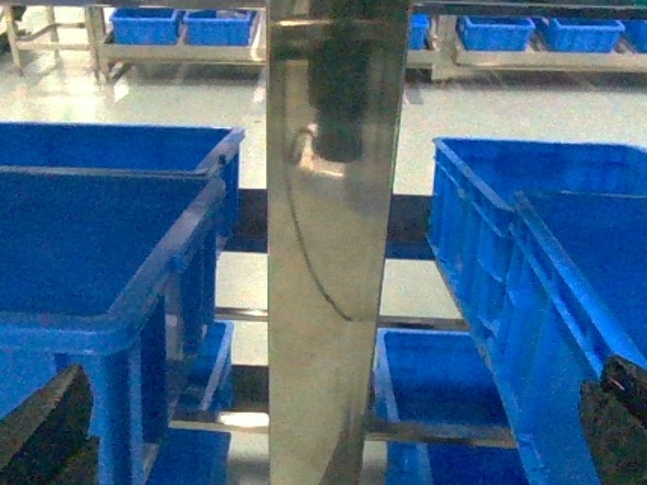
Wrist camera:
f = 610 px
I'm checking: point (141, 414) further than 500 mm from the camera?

no

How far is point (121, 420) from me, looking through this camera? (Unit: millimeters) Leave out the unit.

381

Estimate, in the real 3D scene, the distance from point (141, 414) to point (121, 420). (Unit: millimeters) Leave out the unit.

25

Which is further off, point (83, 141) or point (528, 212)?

point (83, 141)

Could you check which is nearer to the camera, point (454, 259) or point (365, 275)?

point (365, 275)

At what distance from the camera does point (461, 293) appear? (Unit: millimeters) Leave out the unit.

732

